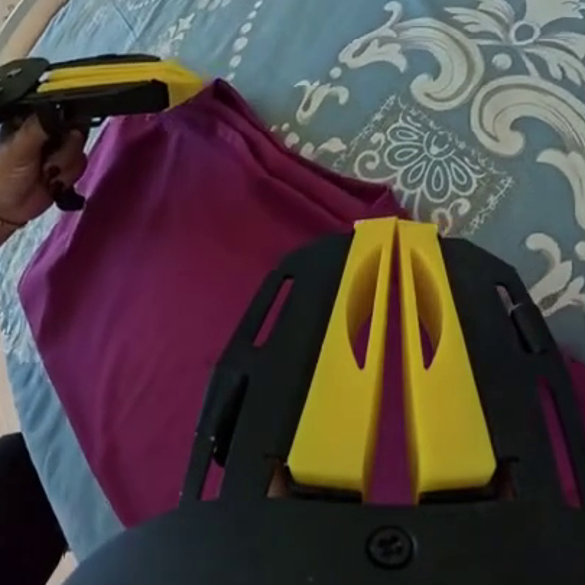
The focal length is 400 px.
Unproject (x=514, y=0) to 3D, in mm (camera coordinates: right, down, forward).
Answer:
(174, -242, 242)

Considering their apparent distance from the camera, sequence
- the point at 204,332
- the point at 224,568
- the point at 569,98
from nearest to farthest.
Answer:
the point at 224,568, the point at 569,98, the point at 204,332

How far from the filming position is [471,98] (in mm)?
256

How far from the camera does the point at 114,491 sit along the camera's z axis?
15.15 inches

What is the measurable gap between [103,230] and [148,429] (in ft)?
0.751

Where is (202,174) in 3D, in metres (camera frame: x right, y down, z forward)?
(-0.089, -0.110, 0.380)

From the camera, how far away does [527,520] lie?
0.046 metres

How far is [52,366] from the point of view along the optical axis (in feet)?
1.529

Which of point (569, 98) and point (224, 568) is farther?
point (569, 98)

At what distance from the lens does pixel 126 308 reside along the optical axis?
41.3cm

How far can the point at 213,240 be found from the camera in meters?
0.360

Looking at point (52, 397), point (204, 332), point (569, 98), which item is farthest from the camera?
point (52, 397)

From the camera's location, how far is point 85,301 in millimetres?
458

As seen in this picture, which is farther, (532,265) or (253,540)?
(532,265)

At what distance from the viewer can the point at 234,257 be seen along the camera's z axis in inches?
13.50

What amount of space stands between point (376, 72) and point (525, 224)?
0.605 ft

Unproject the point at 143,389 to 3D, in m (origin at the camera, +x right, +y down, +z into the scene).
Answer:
(-0.144, 0.093, 0.381)

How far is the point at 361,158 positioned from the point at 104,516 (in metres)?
0.444

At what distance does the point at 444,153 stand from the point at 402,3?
170 millimetres

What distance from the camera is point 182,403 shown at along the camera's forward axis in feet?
1.153

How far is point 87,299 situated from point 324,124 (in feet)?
1.093

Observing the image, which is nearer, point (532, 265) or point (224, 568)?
point (224, 568)

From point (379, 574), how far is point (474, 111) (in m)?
0.294
